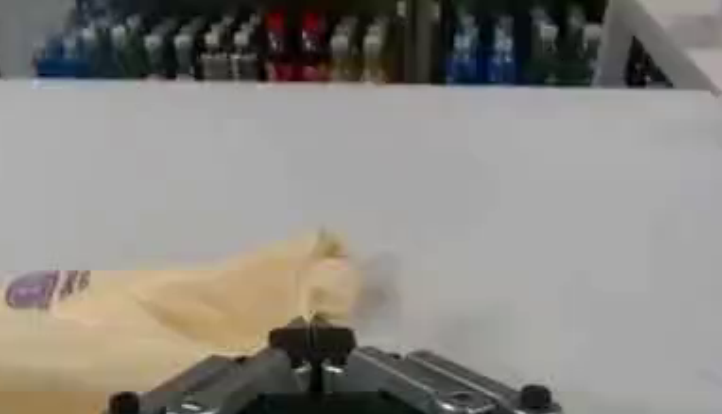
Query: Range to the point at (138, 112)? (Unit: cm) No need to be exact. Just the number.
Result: 54
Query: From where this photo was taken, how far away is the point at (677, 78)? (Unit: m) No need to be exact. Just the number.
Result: 0.65
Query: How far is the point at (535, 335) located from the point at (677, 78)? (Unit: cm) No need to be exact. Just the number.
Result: 45
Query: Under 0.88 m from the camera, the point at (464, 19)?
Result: no
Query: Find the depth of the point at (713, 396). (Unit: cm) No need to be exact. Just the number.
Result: 29
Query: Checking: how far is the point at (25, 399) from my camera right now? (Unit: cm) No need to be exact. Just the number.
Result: 27
